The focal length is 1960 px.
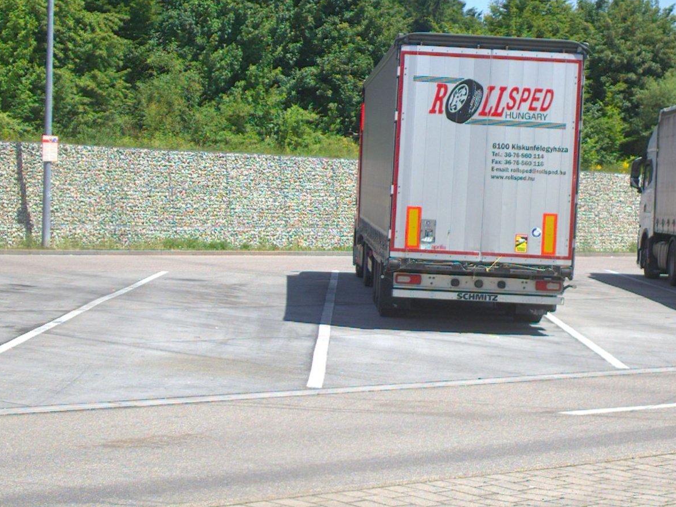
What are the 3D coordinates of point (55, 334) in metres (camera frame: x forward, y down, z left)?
(23.66, 0.97, 3.40)

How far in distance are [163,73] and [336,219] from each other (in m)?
6.57

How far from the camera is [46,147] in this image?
48863 mm

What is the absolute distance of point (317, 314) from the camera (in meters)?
29.3

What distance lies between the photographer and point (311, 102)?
59.5 m

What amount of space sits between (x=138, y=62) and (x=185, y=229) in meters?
5.59

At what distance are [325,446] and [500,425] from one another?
214 centimetres

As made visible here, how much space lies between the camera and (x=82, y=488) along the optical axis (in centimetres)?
1124

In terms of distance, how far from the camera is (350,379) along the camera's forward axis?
20.1m

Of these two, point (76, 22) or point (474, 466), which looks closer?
point (474, 466)

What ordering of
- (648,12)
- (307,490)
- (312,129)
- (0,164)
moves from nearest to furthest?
(307,490), (0,164), (312,129), (648,12)

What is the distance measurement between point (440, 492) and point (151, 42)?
45.7 m

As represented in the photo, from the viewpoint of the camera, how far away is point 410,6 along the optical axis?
6344 centimetres

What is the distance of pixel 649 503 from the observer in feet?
33.5

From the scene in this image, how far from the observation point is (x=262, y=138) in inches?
2192

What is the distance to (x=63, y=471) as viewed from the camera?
12038 millimetres

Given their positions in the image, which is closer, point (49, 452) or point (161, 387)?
point (49, 452)

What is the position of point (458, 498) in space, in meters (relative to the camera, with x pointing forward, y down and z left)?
(10.12, 1.25, -0.62)

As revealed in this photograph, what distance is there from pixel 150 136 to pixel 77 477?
138 feet

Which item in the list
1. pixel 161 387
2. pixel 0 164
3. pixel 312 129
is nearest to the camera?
pixel 161 387

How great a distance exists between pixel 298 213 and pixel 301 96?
4716 mm

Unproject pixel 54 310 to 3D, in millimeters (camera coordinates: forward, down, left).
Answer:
(27239, 782, 3921)

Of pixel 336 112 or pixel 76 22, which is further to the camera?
pixel 336 112
